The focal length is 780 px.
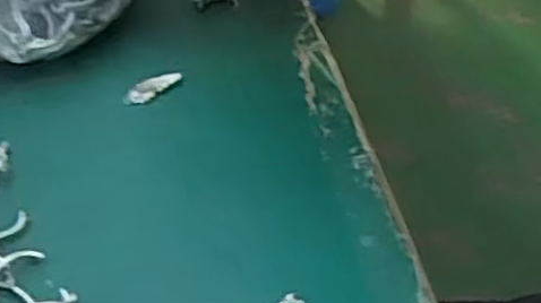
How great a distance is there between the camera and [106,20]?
0.40 meters

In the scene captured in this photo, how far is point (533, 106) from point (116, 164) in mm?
1062

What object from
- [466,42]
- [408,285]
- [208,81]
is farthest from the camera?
[466,42]

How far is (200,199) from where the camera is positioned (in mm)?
349

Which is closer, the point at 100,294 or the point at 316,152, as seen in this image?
the point at 100,294

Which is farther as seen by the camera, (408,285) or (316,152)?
(316,152)

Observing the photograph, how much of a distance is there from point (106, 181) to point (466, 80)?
109.8 cm

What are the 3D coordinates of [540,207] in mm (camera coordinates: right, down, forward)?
(415, 86, 1196)

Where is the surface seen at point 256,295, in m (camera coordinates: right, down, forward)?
(-0.006, 0.058, 0.314)

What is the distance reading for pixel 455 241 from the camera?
1.18 meters

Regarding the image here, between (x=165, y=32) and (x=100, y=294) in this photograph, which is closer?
(x=100, y=294)

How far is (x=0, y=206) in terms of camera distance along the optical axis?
0.34 m

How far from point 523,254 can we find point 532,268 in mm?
26

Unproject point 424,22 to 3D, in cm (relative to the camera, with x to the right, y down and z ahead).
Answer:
(26.8, -22.4, 137.8)

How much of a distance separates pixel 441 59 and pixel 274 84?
1029 millimetres

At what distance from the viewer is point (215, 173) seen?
357 millimetres

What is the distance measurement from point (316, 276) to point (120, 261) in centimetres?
8.3

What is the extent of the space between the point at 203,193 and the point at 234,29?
107 mm

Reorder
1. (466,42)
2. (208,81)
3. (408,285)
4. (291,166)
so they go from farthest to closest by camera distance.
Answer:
(466,42) > (208,81) > (291,166) > (408,285)

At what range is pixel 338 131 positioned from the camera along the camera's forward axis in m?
0.37

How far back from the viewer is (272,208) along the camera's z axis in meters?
0.34

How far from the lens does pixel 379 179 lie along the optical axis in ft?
1.15

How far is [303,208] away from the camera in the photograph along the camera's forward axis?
34.2 cm
